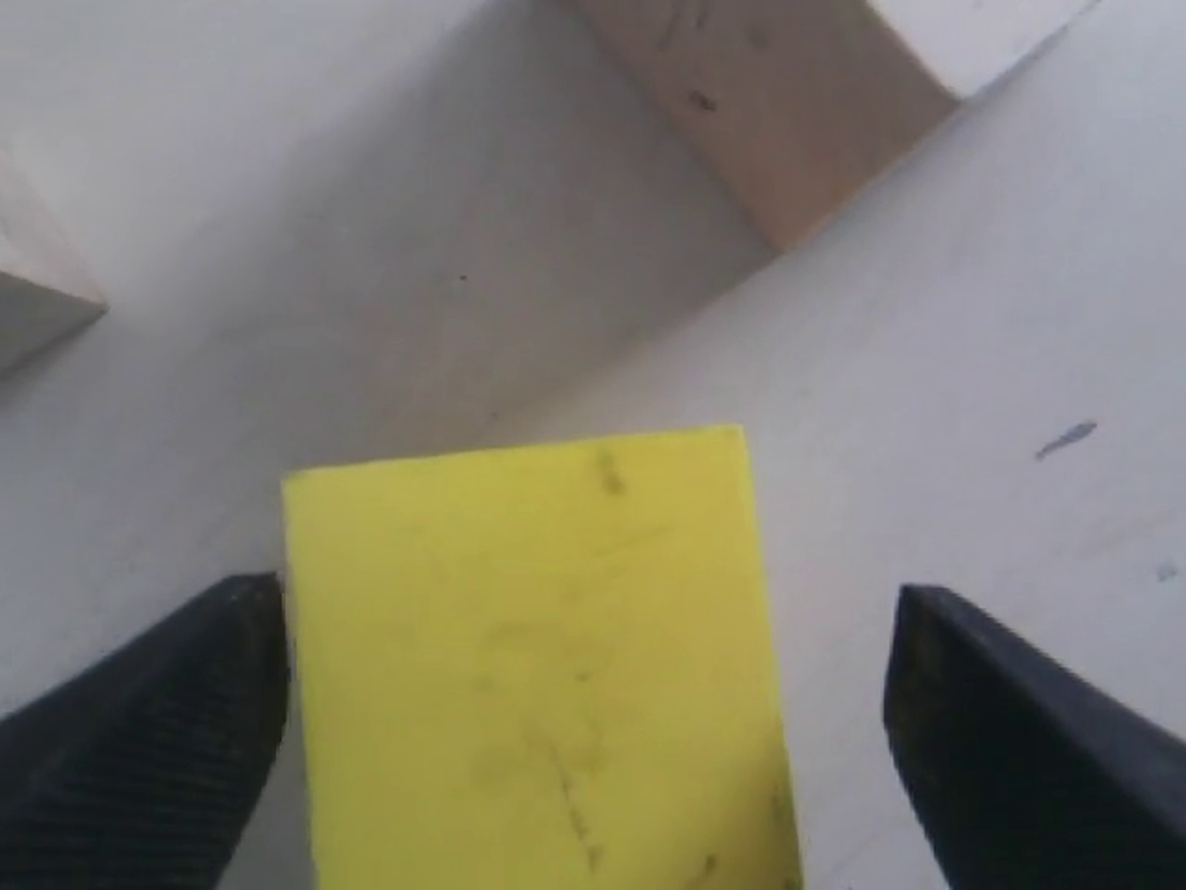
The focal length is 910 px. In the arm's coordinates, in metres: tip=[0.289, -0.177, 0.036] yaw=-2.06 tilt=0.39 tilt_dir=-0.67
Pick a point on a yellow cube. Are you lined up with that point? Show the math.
Yellow cube: pixel (529, 705)
Going straight down, the gripper lands at: (602, 646)
Gap right in the image ~ -0.009 m
Gap up in the image ~ -0.007 m
Image right, in the arm's axes = (cos(yaw), sin(yaw)) = (cos(-2.06), sin(-2.06)) = (-0.470, -0.883)
Image up, in the arm's axes = (-sin(yaw), cos(yaw)) = (0.883, -0.470)
Move = gap right * image right + gap up * image up = -0.009 * (-0.470, -0.883) + (-0.007) * (0.883, -0.470) = (-0.002, 0.011) m
Target = tip + move = (0.289, -0.177) + (-0.002, 0.011) = (0.287, -0.166) m
Length of the move = sqrt((-0.002)**2 + 0.011**2) = 0.011 m
Lined up (within 0.02 m)? 0.011 < 0.02, so yes
